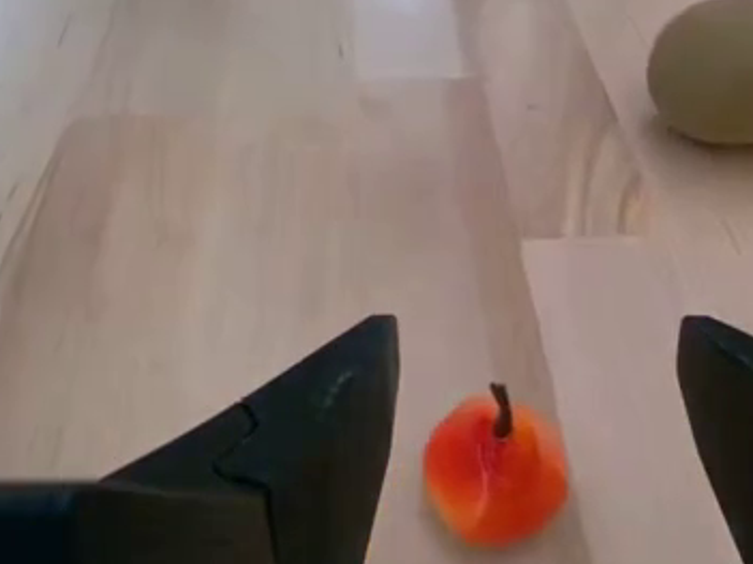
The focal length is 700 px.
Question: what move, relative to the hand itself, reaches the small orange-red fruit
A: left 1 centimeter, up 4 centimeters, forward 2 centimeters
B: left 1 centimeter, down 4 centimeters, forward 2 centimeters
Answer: B: left 1 centimeter, down 4 centimeters, forward 2 centimeters

